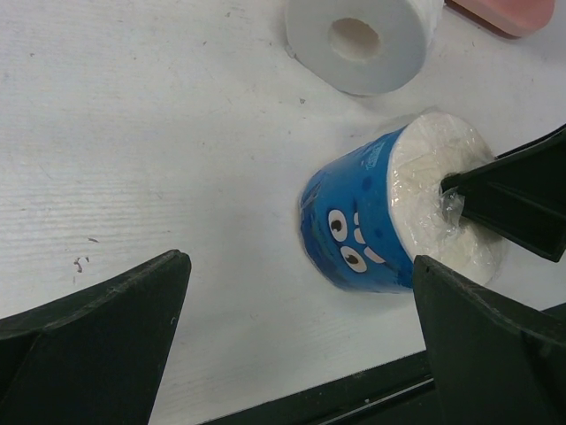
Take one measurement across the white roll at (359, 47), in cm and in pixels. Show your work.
True size: about 10.8 cm
Edges: (290, 47), (430, 47)
Size in the image = 430 - 290 = 140 px
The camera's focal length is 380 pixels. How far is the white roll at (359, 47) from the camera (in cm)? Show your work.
Depth = focal length * true size / size in the image = 380 * 10.8 / 140 = 29.3 cm
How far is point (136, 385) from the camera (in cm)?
10.8
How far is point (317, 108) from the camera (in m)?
0.321
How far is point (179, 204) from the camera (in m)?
0.255
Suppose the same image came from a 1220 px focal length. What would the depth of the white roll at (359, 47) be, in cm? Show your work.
Depth = focal length * true size / size in the image = 1220 * 10.8 / 140 = 94.1 cm
